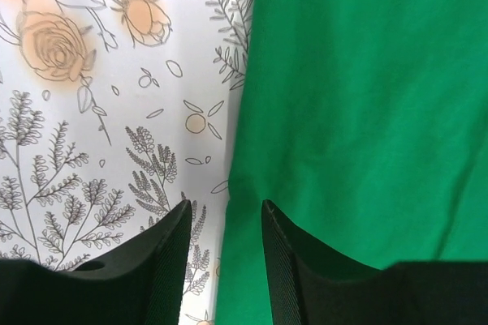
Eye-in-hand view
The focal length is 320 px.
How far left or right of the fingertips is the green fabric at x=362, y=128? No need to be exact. 6 centimetres to the right
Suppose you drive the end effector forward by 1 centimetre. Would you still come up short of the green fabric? yes
